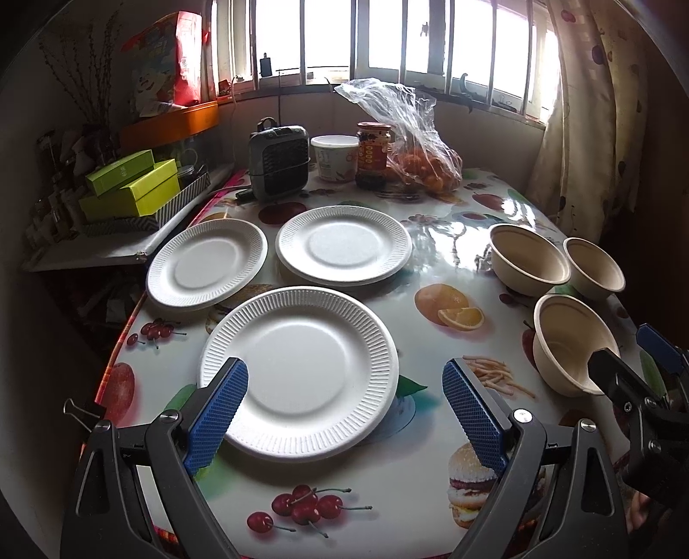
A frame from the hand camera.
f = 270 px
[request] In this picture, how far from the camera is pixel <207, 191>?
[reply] 57.6 centimetres.
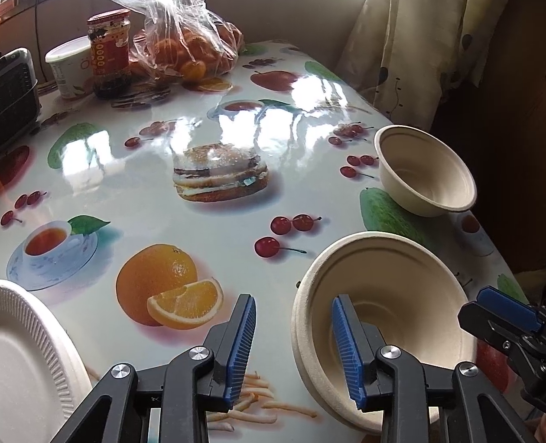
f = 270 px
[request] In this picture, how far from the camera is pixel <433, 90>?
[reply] 45.1 centimetres.
